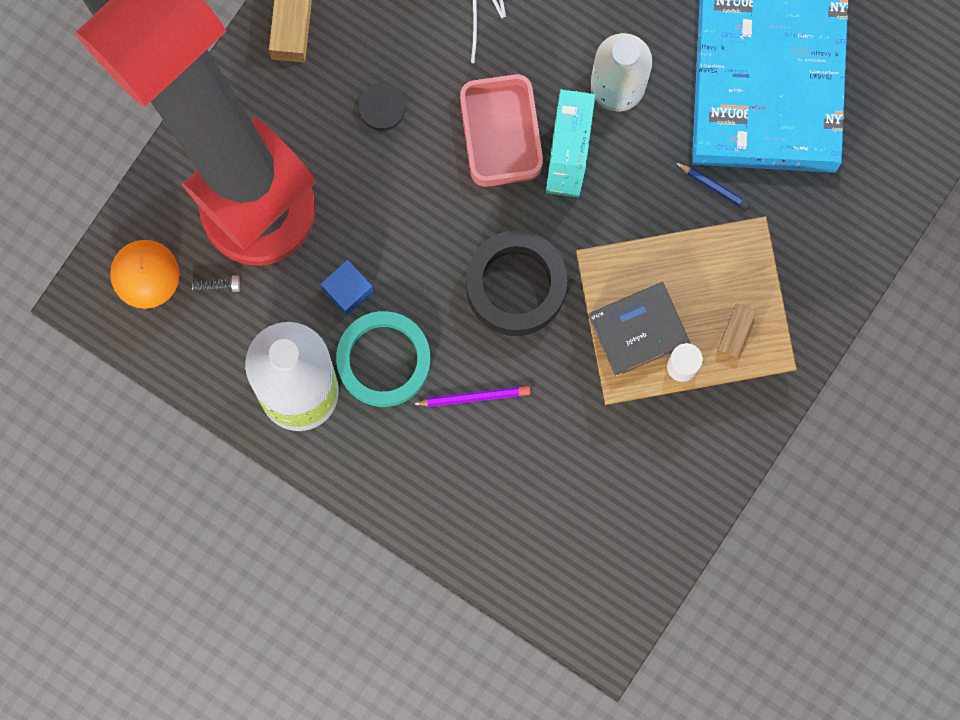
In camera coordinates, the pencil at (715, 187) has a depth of 3.42 metres.
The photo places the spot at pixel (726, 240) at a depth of 3.35 metres.
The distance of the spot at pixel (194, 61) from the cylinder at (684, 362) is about 0.67 metres.
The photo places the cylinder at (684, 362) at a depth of 3.27 metres.
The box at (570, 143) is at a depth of 3.25 metres.
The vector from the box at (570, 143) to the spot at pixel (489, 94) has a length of 0.22 metres.
